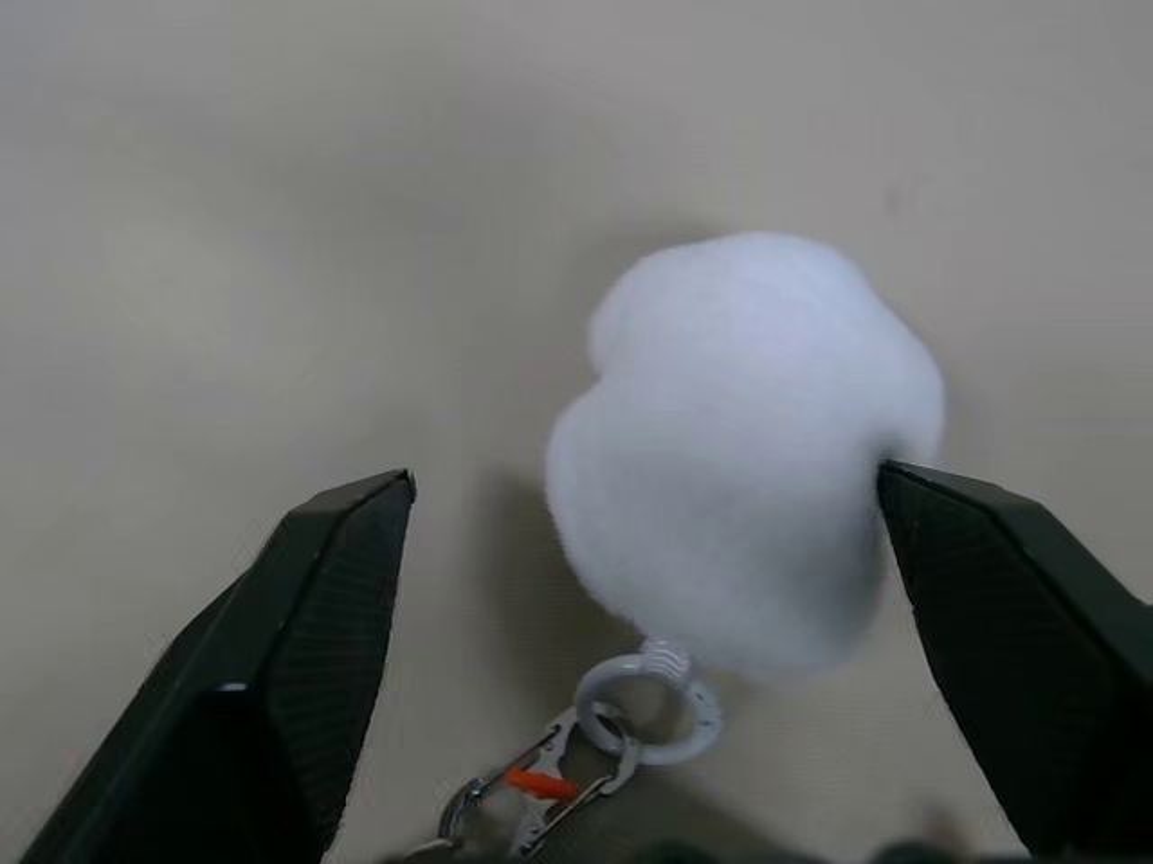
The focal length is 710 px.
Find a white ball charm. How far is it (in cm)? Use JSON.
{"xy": [739, 452], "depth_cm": 9.2}
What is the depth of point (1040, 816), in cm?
6.9
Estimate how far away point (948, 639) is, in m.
0.081
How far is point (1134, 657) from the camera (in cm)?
5.8
